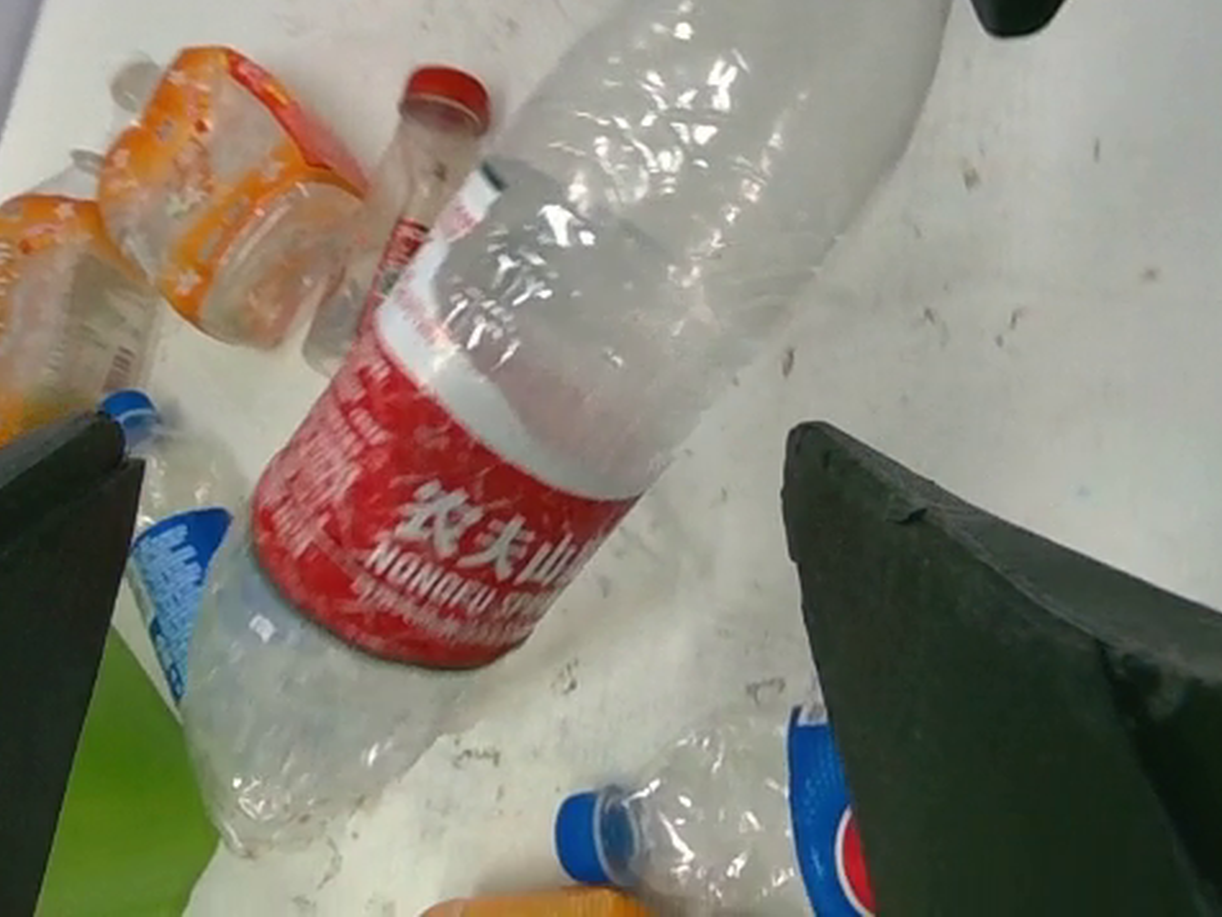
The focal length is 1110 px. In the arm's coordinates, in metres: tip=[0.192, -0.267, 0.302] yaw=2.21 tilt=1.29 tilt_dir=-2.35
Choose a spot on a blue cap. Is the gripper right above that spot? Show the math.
Blue cap: pixel (589, 815)
Where the gripper would land: (614, 513)
Offset right in the image ≈ -0.103 m
Offset up in the image ≈ -0.061 m
Image right, in the arm's axes = (cos(yaw), sin(yaw)) = (cos(2.21), sin(2.21)) = (-0.597, 0.803)
Image up, in the arm's axes = (-sin(yaw), cos(yaw)) = (-0.803, -0.597)
Move = offset right · image right + offset up · image up = -0.103 · (-0.597, 0.803) + (-0.061) · (-0.803, -0.597) = (0.110, -0.046) m
Goal = tip + move = (0.192, -0.267) + (0.110, -0.046) = (0.302, -0.313) m
Length of the move = √(0.110² + (-0.046)²) = 0.119 m
Lined up (within 0.02 m)? 0.119 ≥ 0.02, so no
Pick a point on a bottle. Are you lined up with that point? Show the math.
Bottle: pixel (658, 204)
Where the gripper would land: (614, 513)
Offset right in the image ≈ 0.019 m
Offset up in the image ≈ 0.046 m
Image right, in the arm's axes = (cos(yaw), sin(yaw)) = (cos(2.21), sin(2.21)) = (-0.597, 0.803)
Image up, in the arm's axes = (-sin(yaw), cos(yaw)) = (-0.803, -0.597)
Move = offset right · image right + offset up · image up = 0.019 · (-0.597, 0.803) + 0.046 · (-0.803, -0.597) = (-0.048, -0.012) m
Goal = tip + move = (0.192, -0.267) + (-0.048, -0.012) = (0.144, -0.279) m
Length of the move = √((-0.048)² + (-0.012)²) = 0.049 m
Lined up (within 0.02 m)? 0.049 ≥ 0.02, so no
